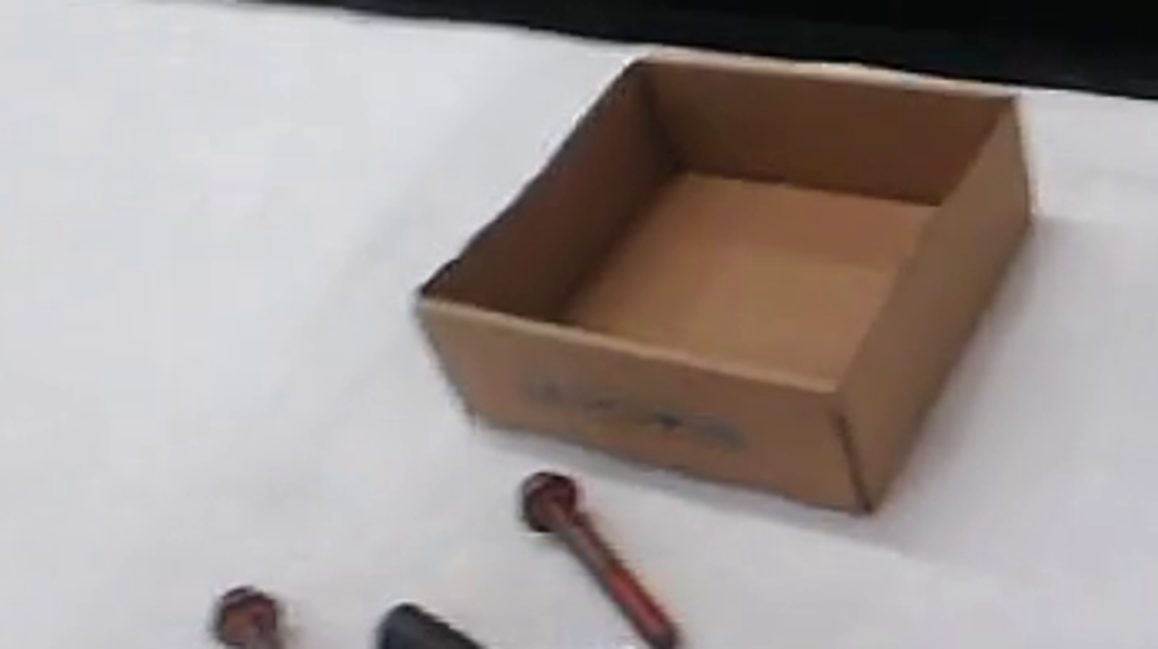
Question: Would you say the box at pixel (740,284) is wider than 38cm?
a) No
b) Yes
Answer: a

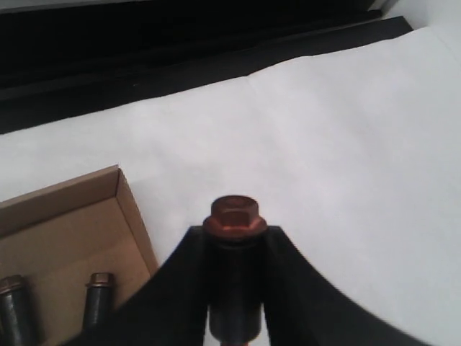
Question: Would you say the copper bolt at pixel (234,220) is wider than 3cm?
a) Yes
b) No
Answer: b

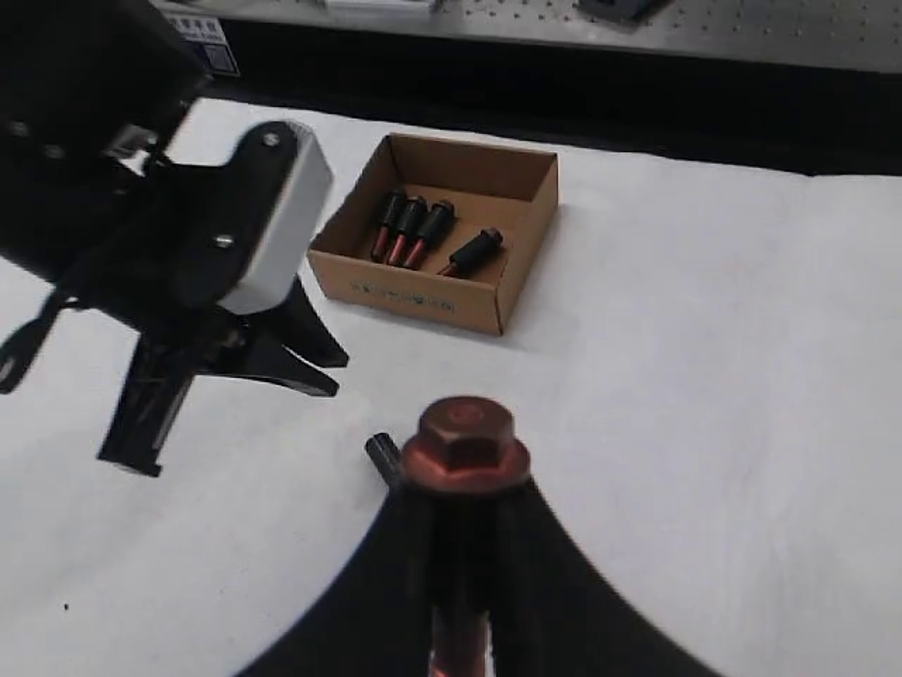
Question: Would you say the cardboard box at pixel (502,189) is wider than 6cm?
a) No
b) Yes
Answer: b

